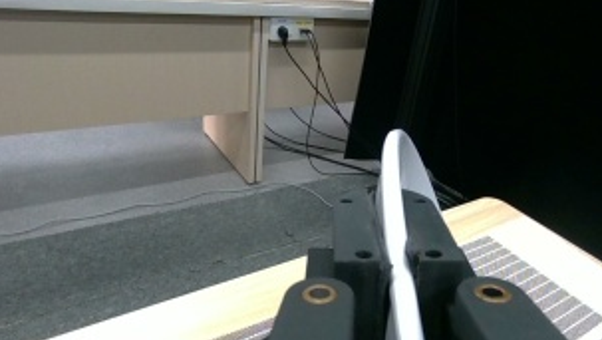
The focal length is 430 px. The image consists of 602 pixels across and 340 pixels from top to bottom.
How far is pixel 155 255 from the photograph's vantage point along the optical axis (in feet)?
4.633

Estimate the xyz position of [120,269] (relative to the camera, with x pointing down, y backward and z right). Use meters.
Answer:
(0.304, -1.348, -0.545)

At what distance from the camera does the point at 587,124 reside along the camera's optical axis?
1072mm

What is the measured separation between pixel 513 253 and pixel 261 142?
1376 millimetres

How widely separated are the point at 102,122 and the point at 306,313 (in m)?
1.554

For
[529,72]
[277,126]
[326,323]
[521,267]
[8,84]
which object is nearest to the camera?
[326,323]

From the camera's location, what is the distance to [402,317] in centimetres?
7.3

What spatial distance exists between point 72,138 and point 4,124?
2.544 ft

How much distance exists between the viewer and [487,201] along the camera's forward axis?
59.9cm

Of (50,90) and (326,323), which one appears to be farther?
(50,90)

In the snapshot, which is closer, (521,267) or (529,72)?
(521,267)

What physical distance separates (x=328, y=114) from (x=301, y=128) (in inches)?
6.74

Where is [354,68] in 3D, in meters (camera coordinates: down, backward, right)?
(-0.417, -1.796, 0.226)

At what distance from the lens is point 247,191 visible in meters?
1.797

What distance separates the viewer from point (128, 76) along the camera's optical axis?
4.711 ft

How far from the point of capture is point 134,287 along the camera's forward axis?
4.208ft

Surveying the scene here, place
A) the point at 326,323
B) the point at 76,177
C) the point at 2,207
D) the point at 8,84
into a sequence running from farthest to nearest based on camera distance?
1. the point at 76,177
2. the point at 2,207
3. the point at 8,84
4. the point at 326,323

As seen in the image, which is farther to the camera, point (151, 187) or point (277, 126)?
point (277, 126)

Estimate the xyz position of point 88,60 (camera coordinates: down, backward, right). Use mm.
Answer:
(-321, -1364, -625)

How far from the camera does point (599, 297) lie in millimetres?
413

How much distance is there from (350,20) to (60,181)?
128.4 centimetres

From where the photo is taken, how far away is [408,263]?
0.082 m

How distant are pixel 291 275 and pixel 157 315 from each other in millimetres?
129
